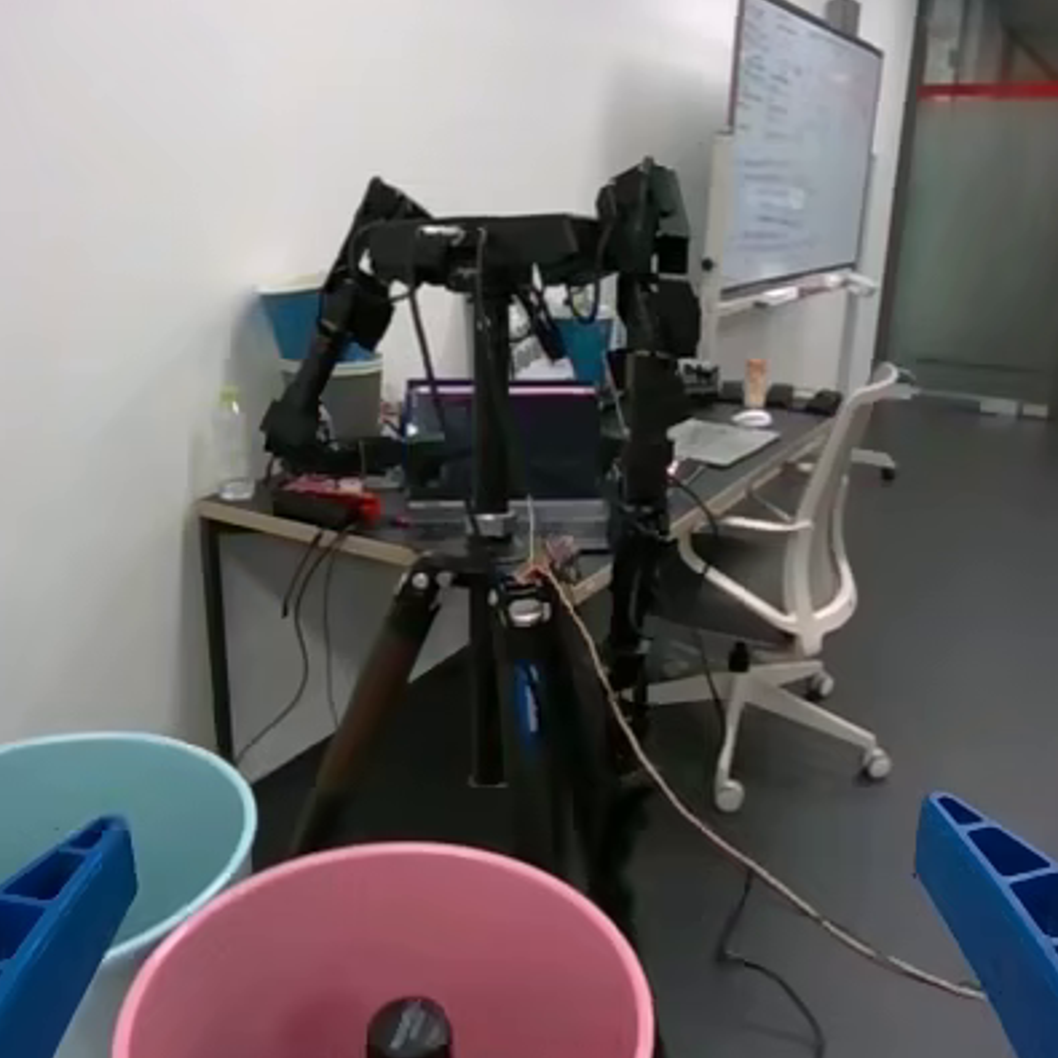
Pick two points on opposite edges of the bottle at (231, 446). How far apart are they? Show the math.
Actual span: about 21.3 cm
Edge pixels: (226, 386), (236, 498)
Apparent span = sqrt((236 - 226)^2 + (498 - 386)^2) = 112 px
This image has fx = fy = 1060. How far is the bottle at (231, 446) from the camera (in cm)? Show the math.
Depth = focal length * actual span / apparent span = 1060 * 21.3 / 112 = 201.6 cm
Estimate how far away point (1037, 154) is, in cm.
605.2
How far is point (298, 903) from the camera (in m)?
0.39
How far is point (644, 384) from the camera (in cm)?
81.9
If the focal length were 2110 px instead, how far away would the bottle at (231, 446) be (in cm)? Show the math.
Depth = focal length * actual span / apparent span = 2110 * 21.3 / 112 = 401.3 cm
